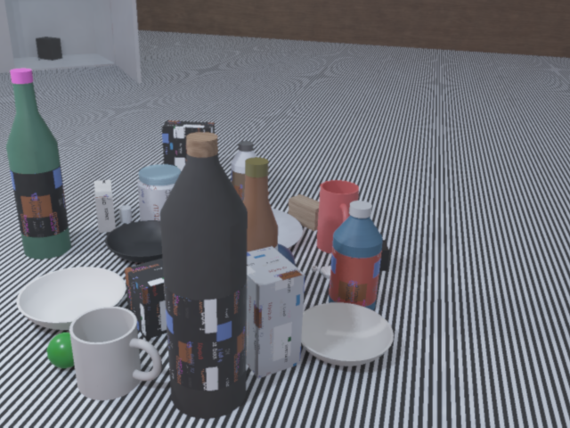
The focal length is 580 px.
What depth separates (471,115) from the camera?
1919 millimetres

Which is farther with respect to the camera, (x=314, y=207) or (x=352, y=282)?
(x=314, y=207)

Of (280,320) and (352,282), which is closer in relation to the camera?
(280,320)

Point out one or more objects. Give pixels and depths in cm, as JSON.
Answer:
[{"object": "bottle", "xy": [36, 176], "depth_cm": 90.3}, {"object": "box", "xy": [104, 206], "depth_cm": 103.6}, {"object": "bowl", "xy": [69, 295], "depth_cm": 85.2}]

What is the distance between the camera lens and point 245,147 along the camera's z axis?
1.133 m

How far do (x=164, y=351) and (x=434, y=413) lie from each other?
340 mm

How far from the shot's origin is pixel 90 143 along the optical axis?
5.012 ft

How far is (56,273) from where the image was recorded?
855mm

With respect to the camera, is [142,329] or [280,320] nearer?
[280,320]

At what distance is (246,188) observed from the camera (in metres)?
0.750

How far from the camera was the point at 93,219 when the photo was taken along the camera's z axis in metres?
1.104

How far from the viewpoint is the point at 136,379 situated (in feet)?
2.260

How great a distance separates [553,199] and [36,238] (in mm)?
1042

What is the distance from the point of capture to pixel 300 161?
1.446 m

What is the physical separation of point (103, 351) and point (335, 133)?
3.810 feet

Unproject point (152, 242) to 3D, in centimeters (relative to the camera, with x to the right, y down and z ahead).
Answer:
(-23.2, 4.9, 102.1)

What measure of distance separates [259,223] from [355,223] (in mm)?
139

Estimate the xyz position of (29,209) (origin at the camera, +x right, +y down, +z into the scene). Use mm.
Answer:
(-405, -8, 922)
